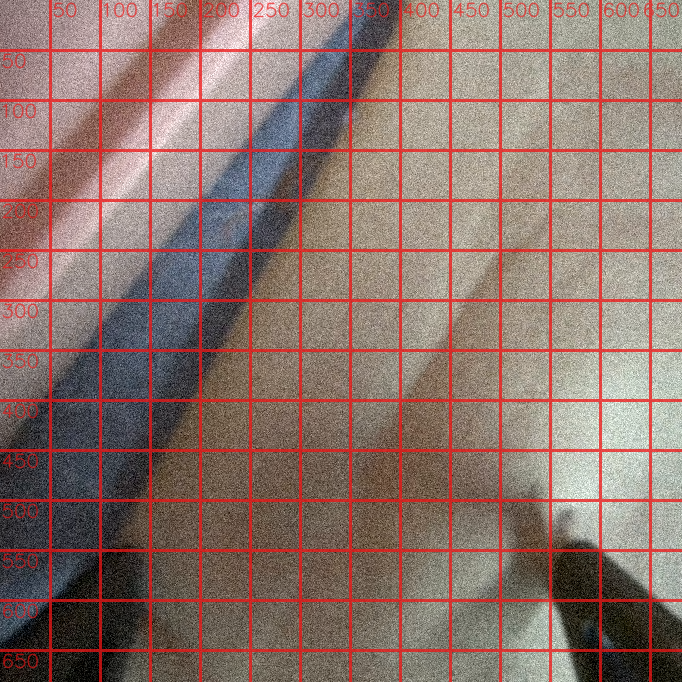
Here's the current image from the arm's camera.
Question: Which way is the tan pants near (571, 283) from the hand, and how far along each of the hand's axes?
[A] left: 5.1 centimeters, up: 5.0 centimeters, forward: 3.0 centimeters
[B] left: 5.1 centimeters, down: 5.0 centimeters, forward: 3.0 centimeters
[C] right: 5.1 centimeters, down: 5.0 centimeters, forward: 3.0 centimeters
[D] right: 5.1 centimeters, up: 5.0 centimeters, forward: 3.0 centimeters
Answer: [D] right: 5.1 centimeters, up: 5.0 centimeters, forward: 3.0 centimeters

